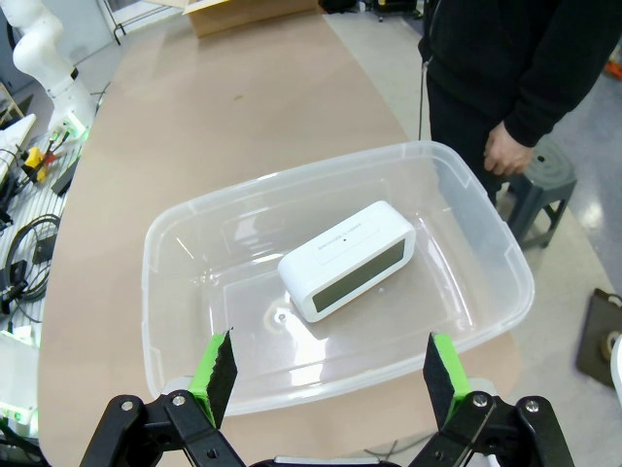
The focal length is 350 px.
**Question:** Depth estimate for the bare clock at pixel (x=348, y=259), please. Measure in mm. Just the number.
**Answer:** 319

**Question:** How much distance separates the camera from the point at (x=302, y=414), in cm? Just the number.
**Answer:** 31

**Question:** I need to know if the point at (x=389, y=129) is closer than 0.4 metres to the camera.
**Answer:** no

